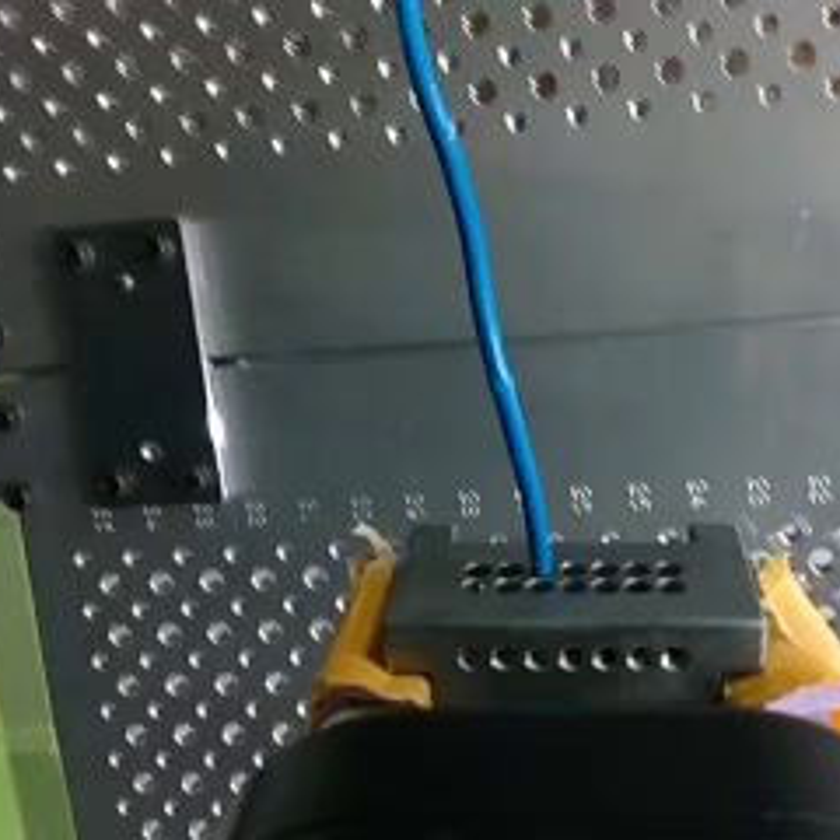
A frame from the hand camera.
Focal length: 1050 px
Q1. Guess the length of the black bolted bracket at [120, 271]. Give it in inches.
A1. From one end to the other, the black bolted bracket at [120, 271] is roughly 3.9in.

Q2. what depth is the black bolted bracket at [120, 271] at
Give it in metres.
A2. In camera coordinates, the black bolted bracket at [120, 271] has a depth of 0.368m.

